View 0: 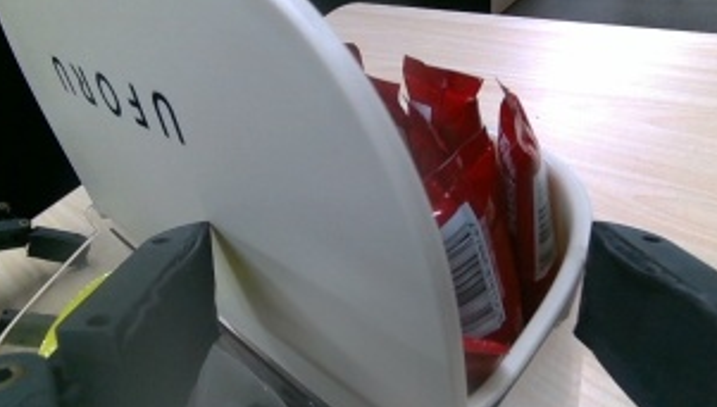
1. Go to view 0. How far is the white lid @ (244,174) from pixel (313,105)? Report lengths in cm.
2.7 centimeters
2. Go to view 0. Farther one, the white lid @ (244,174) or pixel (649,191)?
pixel (649,191)
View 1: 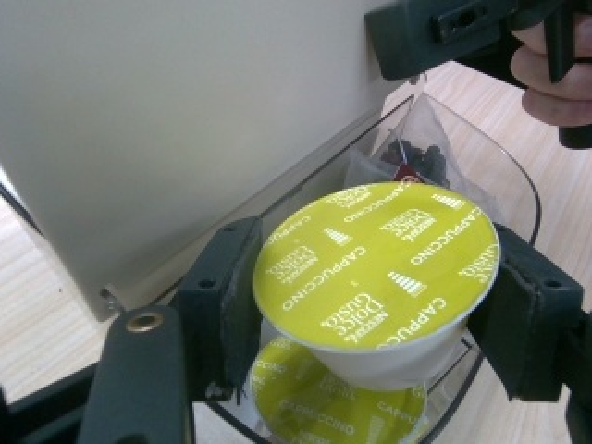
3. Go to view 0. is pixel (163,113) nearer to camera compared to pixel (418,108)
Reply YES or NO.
YES
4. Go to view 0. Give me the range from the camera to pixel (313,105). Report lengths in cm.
6.4 centimeters
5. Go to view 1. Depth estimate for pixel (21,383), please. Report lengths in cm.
20.5 centimeters
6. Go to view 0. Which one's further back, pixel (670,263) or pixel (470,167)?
pixel (470,167)
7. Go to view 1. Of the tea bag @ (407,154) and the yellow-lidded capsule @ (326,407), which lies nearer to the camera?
the yellow-lidded capsule
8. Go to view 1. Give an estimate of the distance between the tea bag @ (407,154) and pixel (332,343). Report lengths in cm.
12.8 centimeters
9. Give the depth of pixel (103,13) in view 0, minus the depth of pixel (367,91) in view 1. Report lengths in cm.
-6.2 centimeters
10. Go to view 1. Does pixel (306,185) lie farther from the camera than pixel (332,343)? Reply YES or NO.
YES
